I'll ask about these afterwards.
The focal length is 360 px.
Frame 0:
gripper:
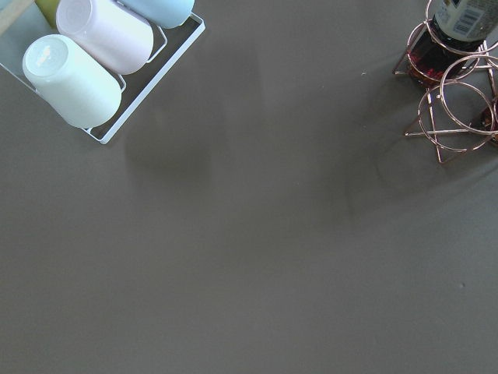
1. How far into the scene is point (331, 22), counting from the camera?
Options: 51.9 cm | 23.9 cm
51.9 cm
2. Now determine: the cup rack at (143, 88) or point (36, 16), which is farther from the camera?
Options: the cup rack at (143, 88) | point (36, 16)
the cup rack at (143, 88)
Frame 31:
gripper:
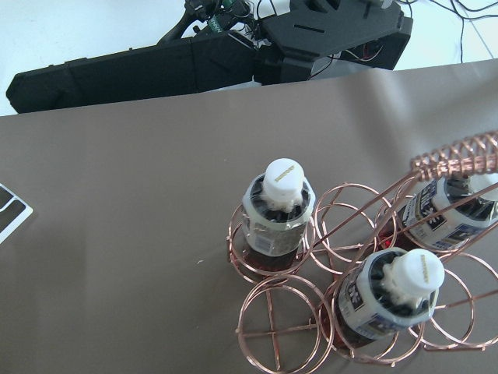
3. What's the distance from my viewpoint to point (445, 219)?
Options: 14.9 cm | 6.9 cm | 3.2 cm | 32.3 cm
32.3 cm
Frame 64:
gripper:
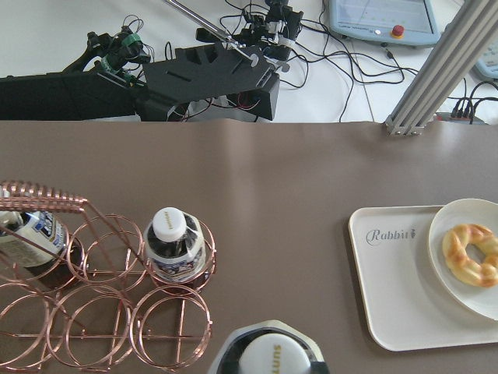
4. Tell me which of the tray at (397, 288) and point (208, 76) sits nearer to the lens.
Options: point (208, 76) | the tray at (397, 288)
the tray at (397, 288)
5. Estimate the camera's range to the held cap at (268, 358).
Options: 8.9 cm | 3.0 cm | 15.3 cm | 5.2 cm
15.3 cm
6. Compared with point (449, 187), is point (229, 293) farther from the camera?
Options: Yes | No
No
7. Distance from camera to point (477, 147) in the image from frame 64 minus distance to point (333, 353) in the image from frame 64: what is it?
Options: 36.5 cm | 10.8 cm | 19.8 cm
19.8 cm
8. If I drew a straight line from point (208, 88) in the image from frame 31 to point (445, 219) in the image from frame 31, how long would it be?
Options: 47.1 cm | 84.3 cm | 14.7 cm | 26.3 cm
47.1 cm
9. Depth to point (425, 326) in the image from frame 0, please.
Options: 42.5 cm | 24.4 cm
42.5 cm
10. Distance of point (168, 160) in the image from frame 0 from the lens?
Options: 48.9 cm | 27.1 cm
48.9 cm
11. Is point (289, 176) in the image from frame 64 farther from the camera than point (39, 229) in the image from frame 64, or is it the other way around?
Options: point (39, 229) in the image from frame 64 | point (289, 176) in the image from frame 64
point (289, 176) in the image from frame 64
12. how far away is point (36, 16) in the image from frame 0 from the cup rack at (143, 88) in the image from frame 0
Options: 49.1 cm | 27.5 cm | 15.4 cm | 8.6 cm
15.4 cm
